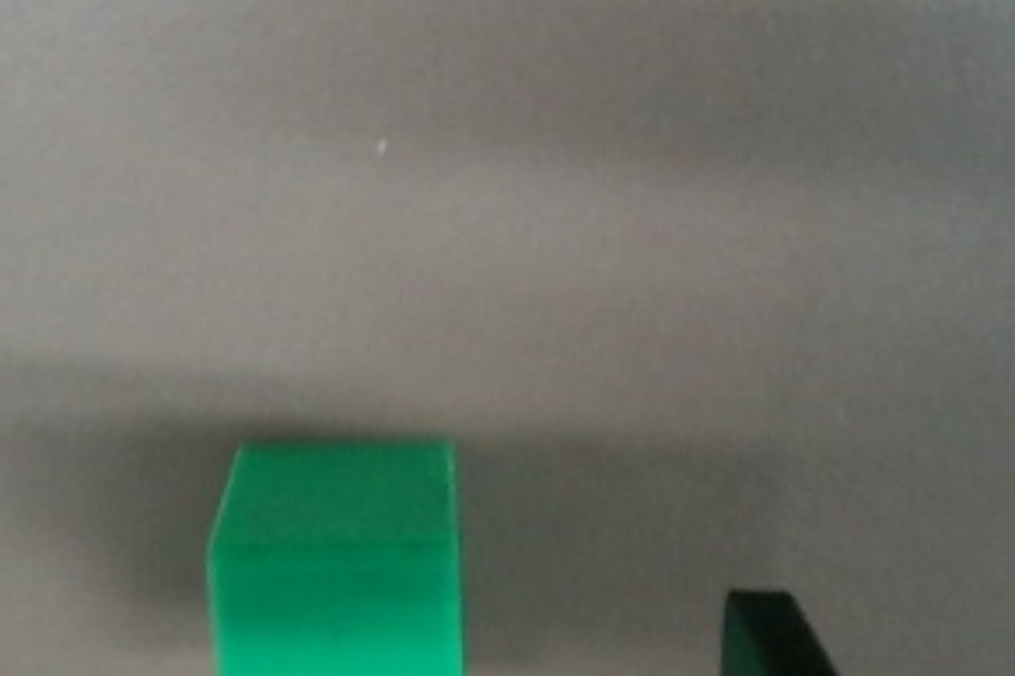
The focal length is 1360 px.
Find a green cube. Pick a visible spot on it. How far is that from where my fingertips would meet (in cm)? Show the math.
Where the fingertips would meet: pixel (324, 675), depth ≈ 16.4 cm
Green cube: pixel (334, 565), depth ≈ 17.2 cm
Forward = object depth - fingertip depth = 17.2 - 16.4 = 0.8 cm
Right of the fingertips ≈ 0.1 cm
Down from the fingertips ≈ -1.1 cm
Straight-line distance = sqrt(forward^2 + right^2 + down^2) = sqrt(0.8^2 + 0.1^2 + (-1.1)^2) = 1.4 cm
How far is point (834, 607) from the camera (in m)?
0.210
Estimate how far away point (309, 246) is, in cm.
20.2
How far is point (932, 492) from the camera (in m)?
0.206
